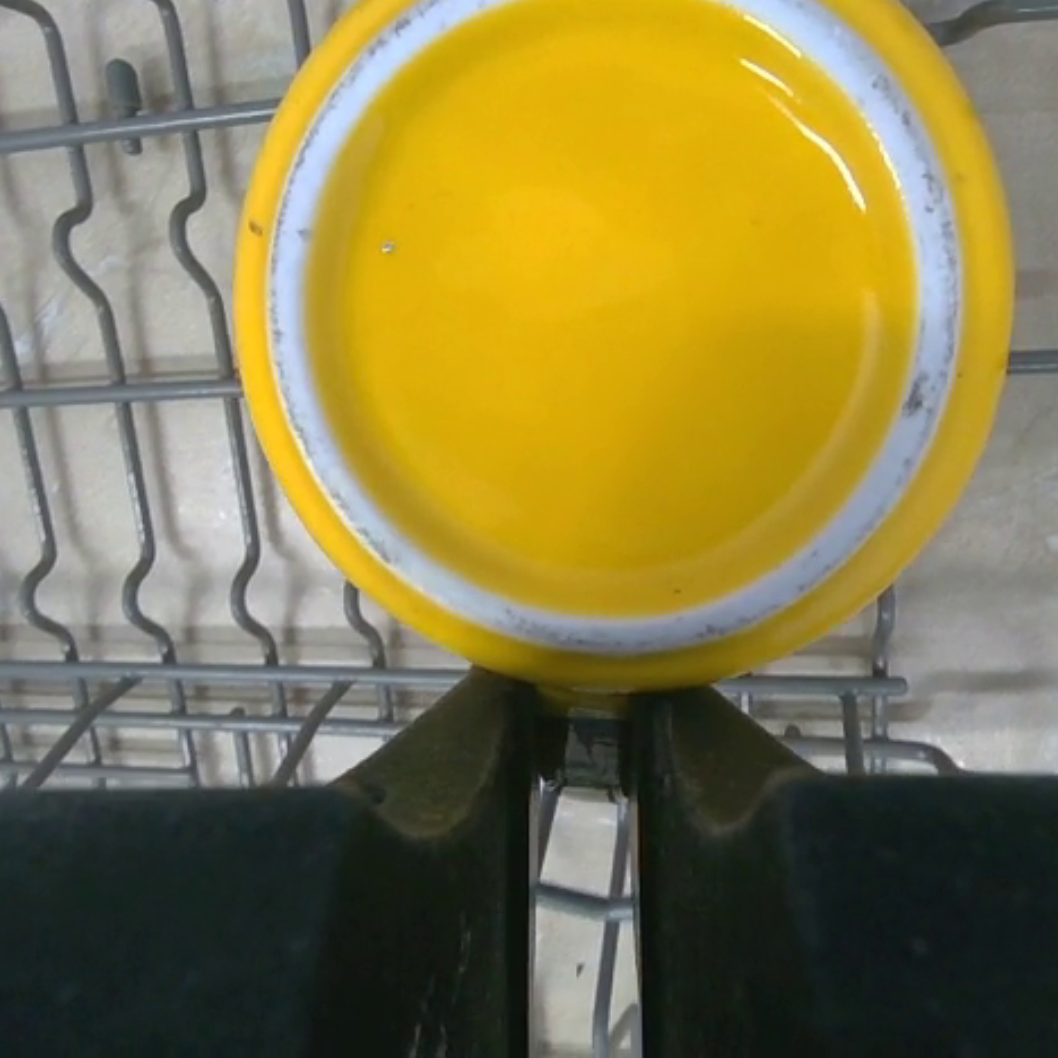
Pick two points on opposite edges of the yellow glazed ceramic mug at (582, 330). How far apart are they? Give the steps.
Physical size ≈ 8.0 cm
Opposite edges: (238, 330), (1007, 330)
Size in pixels = 1007 − 238 = 769 px
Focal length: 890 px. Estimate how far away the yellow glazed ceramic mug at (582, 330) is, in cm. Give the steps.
Depth = focal length × physical size / size in pixels = 890 × 8.0 / 769 = 9.3 cm
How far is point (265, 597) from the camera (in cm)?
22.0
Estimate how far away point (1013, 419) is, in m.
0.18
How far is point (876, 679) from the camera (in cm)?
19.2
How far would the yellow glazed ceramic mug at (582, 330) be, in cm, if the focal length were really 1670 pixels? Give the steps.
Depth = focal length × physical size / size in pixels = 1670 × 8.0 / 769 = 17.4 cm
